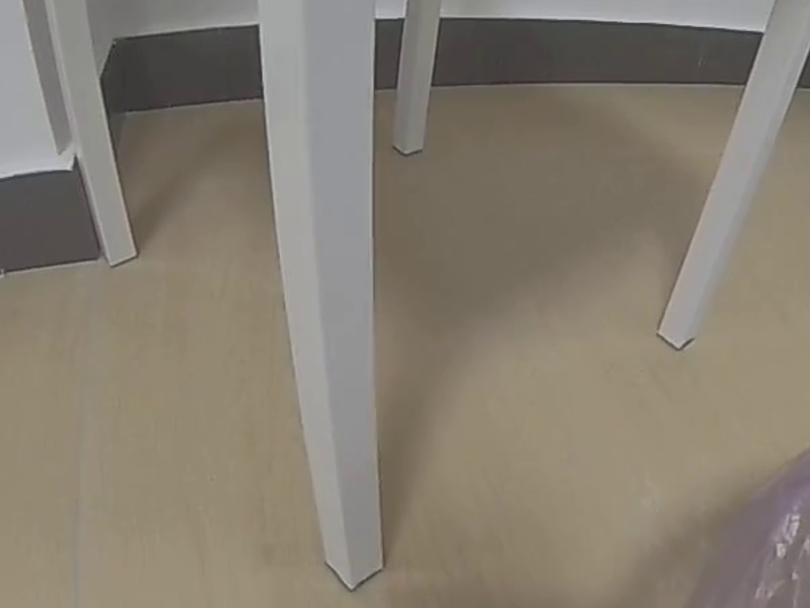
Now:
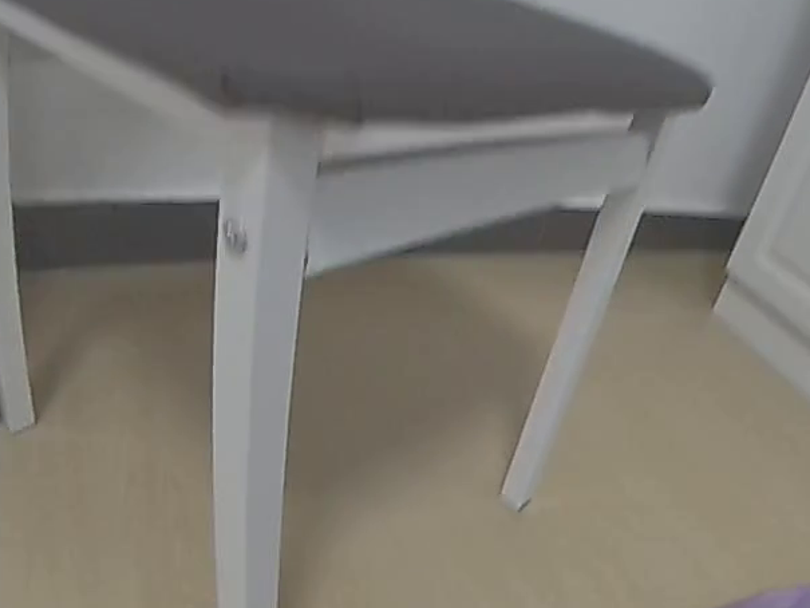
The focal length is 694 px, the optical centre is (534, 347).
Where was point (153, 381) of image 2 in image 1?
[267, 210]
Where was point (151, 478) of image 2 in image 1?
[260, 309]
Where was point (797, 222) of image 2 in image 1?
out of view
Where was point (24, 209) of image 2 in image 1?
[120, 34]
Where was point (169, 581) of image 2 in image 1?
[272, 419]
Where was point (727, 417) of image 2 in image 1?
out of view
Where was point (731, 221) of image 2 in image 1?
out of view
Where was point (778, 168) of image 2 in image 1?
out of view
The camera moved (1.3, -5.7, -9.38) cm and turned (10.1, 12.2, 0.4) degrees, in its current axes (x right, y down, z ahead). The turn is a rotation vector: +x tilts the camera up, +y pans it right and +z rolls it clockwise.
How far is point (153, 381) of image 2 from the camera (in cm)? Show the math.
Same point in image 1: (267, 210)
Lens distortion: too large to triangulate
Estimated depth ~ 67.1 cm
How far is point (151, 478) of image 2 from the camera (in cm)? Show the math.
Same point in image 1: (260, 309)
Lens distortion: too large to triangulate
Estimated depth ~ 57.3 cm
